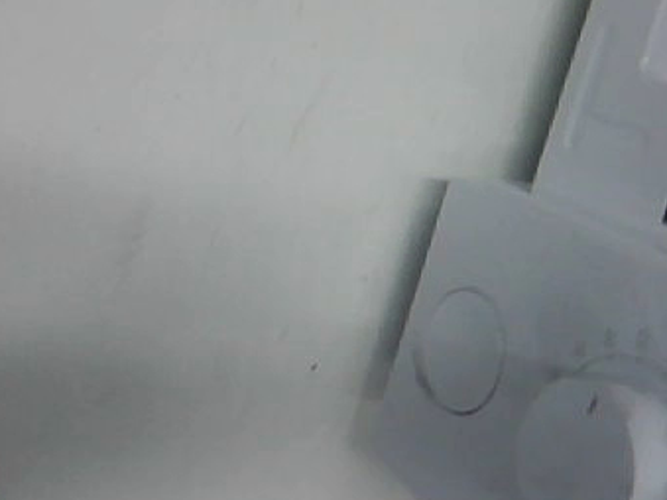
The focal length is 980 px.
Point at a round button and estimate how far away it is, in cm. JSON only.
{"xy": [459, 357], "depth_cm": 29.6}
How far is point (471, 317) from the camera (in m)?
0.29
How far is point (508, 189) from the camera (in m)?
0.29
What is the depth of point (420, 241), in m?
0.33
